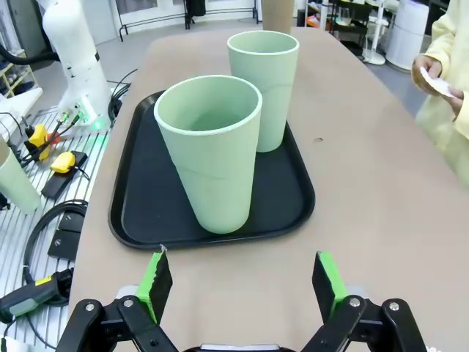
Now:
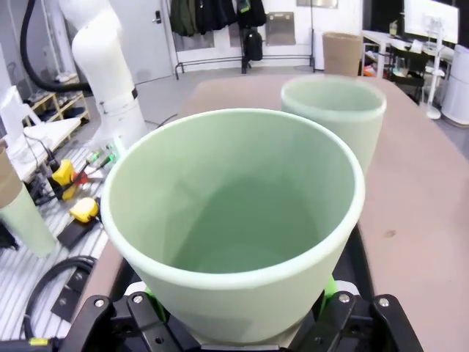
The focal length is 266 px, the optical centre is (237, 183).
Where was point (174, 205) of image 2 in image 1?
[169, 105]
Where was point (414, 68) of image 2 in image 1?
[357, 17]
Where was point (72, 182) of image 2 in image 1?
[47, 143]
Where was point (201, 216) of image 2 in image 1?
[184, 114]
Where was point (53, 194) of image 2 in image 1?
[29, 157]
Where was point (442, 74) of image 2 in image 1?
[386, 23]
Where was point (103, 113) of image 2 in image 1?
[71, 77]
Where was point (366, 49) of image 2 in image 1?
[309, 0]
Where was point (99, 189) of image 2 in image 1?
[72, 144]
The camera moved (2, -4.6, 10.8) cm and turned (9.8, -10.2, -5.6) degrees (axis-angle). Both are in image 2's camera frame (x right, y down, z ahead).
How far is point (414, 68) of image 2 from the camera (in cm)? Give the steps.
Match in image 1: (357, 17)
Lens distortion: too large to triangulate
Depth: about 210.8 cm
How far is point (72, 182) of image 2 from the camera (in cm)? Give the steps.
Match in image 1: (47, 143)
Lens distortion: too large to triangulate
Depth: about 60.4 cm
